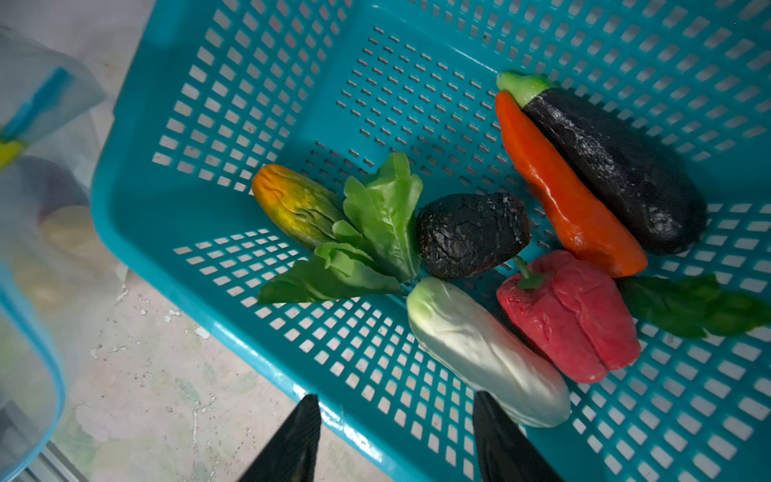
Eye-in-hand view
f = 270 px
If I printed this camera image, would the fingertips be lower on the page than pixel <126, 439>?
no
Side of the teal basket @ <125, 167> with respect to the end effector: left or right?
left
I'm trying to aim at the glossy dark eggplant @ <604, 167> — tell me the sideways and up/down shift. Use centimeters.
right by 12.6 cm, up by 5.8 cm
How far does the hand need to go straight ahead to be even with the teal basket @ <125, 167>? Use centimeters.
approximately 9.4 cm
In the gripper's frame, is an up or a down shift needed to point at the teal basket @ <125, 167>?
up
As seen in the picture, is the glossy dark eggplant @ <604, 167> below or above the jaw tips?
above
